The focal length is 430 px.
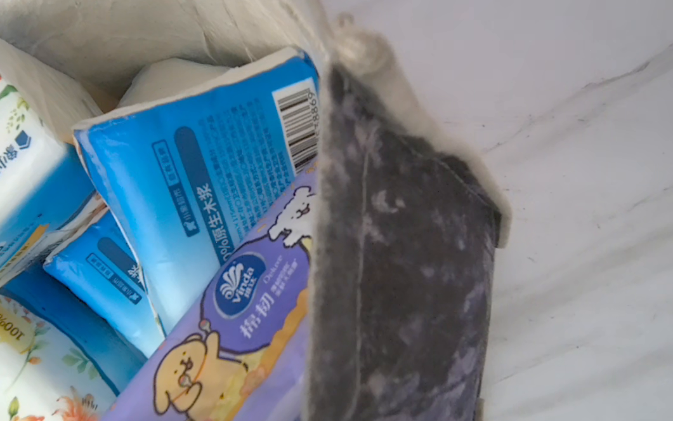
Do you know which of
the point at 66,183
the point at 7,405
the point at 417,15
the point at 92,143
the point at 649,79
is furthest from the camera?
the point at 417,15

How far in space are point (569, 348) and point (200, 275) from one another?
0.964 ft

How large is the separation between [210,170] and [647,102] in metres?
0.37

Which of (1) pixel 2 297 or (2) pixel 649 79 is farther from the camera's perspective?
(2) pixel 649 79

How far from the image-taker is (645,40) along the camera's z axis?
15.28 inches

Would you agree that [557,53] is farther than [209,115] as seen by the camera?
Yes

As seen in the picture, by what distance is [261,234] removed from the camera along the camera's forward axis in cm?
14.2

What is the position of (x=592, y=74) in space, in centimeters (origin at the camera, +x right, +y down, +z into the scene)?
(21.1, -10.4, 38.7)

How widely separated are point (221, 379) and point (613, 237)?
13.25 inches

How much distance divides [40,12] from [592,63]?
0.40 m

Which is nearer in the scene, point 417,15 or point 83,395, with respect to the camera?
point 83,395

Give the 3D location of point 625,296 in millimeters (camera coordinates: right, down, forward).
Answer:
(210, 61, 331)

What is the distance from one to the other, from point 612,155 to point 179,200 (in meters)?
0.35

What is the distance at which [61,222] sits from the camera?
17.8 centimetres

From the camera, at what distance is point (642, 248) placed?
339mm

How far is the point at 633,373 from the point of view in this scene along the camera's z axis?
316 mm

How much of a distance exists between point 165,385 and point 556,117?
1.219 ft

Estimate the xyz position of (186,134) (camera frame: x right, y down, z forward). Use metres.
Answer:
(-0.053, -0.024, 0.145)

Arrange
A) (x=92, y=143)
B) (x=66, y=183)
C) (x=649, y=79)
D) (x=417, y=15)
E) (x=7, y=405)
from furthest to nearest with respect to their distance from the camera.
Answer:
(x=417, y=15), (x=649, y=79), (x=7, y=405), (x=66, y=183), (x=92, y=143)

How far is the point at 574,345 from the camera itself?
0.33 metres

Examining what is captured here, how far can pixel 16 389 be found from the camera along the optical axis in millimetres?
182

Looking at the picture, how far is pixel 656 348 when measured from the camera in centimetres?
31.9

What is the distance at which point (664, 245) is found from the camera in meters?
0.34
